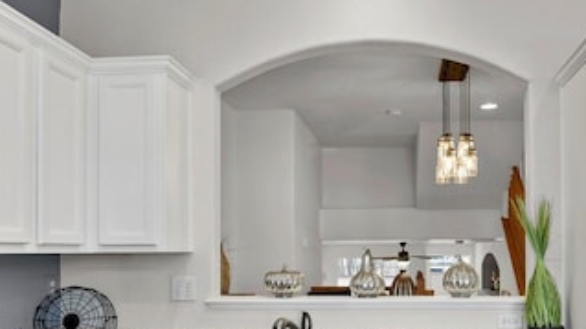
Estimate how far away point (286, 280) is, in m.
3.04
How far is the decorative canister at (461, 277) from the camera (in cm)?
296.7
